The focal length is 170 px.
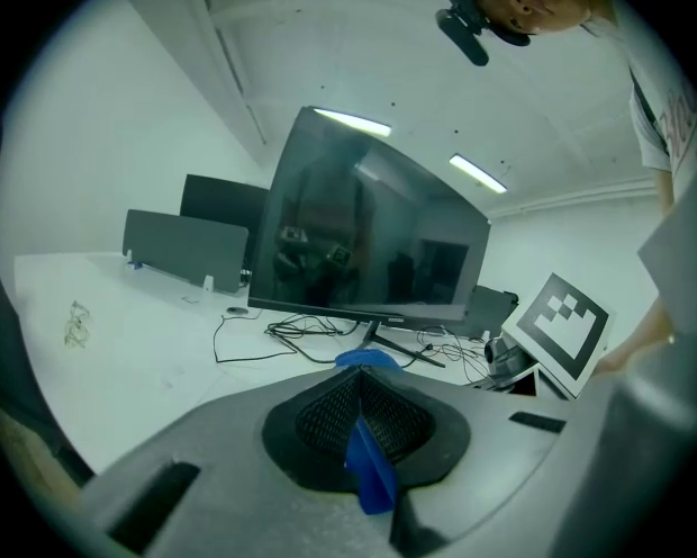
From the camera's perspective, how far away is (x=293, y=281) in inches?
11.08

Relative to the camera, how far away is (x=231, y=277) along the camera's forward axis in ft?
1.813

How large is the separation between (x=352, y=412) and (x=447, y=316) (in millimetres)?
465

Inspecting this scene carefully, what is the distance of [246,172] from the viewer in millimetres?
2612

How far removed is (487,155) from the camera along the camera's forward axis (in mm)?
2024

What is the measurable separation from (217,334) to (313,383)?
35.7cm

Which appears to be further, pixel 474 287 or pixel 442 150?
pixel 442 150

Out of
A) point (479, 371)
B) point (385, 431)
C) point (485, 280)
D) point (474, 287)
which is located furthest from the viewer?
point (485, 280)

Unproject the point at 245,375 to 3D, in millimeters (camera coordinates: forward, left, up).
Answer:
(233, 169, -156)

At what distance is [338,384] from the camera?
83mm

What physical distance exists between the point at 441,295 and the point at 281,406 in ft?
1.496

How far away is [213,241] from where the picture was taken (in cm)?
52.3

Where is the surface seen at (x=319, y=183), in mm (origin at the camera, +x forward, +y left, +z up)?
(261, 48, 158)

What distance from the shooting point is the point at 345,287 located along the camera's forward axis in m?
0.317

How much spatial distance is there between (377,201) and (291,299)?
23.8cm

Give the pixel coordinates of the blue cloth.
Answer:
(369, 459)

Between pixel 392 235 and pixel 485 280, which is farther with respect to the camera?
pixel 485 280

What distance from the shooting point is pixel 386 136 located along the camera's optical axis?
2440mm
